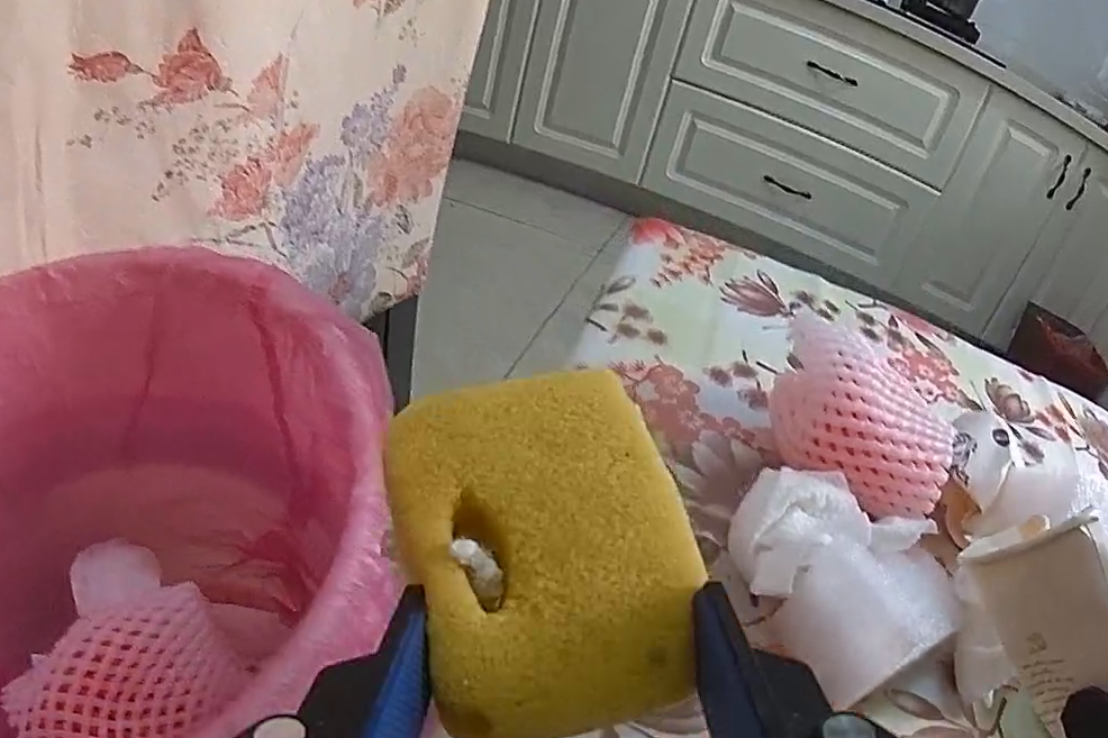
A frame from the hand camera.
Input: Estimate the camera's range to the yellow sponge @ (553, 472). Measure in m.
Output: 0.126 m.
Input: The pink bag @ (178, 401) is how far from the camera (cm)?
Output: 29.3 cm.
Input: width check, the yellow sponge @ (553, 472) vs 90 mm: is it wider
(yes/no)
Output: No.
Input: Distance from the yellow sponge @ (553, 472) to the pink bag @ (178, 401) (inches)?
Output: 9.7 in.
